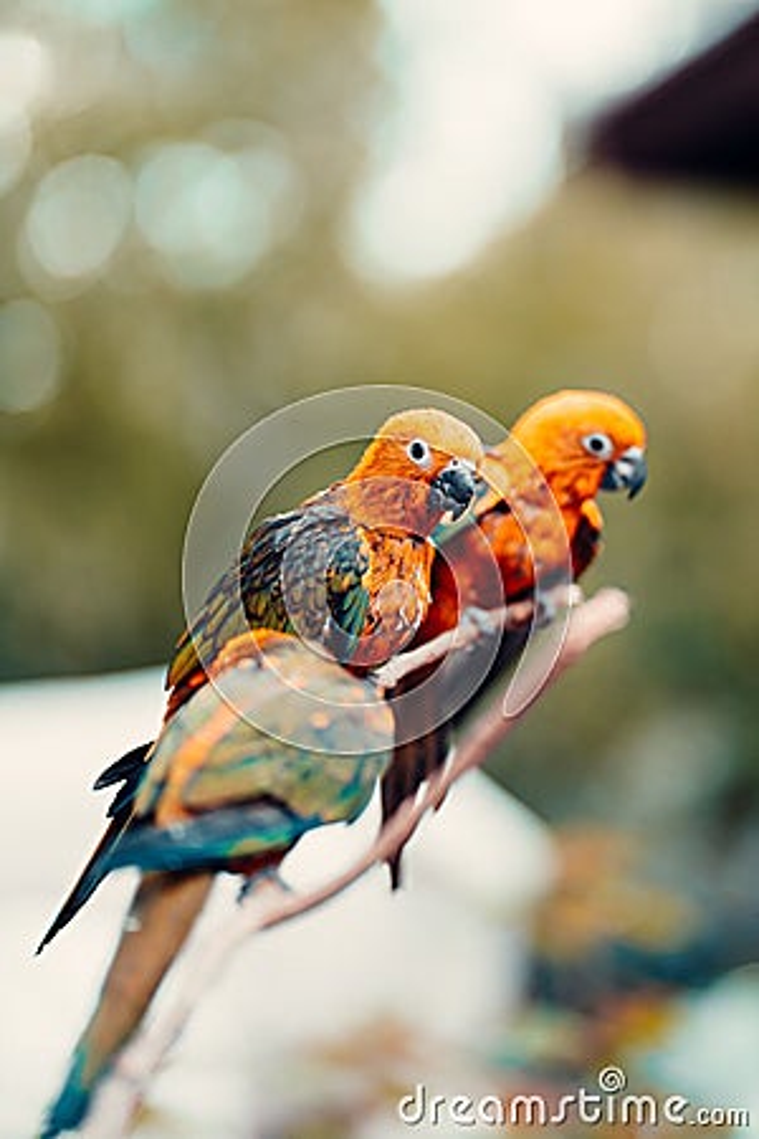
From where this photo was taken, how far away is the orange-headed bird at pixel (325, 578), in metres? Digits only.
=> 0.819
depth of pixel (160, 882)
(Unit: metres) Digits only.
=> 0.814
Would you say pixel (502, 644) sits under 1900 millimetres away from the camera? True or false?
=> True
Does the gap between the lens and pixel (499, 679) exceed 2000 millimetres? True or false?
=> False
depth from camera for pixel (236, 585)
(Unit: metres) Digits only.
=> 0.824
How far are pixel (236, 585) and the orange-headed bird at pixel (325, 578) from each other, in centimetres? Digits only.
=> 3.3
